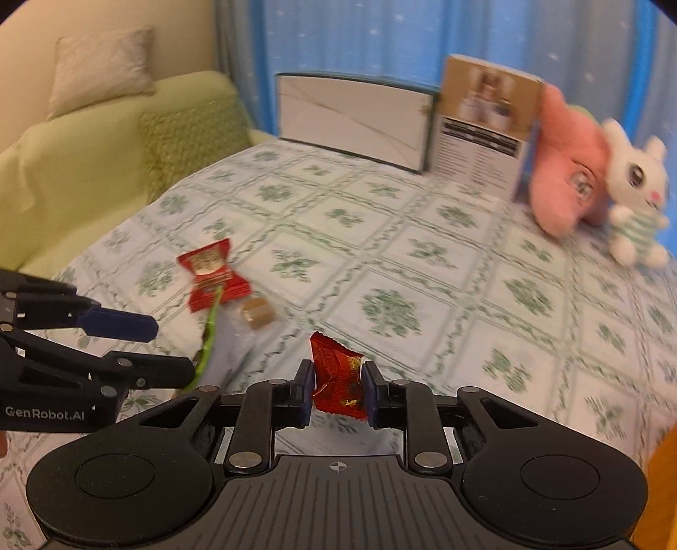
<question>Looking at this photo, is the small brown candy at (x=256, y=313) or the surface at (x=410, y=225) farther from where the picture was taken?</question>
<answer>The surface at (x=410, y=225) lies farther out.</answer>
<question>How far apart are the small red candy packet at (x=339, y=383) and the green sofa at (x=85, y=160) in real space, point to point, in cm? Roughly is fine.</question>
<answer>Around 120 cm, point to point.</answer>
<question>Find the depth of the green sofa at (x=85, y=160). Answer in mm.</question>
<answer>It's about 777 mm away.</answer>
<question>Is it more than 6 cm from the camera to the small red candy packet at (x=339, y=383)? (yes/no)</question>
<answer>yes</answer>
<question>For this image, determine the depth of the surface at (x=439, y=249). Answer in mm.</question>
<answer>The surface at (x=439, y=249) sits about 294 mm away.</answer>
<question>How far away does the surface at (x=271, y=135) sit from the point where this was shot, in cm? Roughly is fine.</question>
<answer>About 109 cm.</answer>
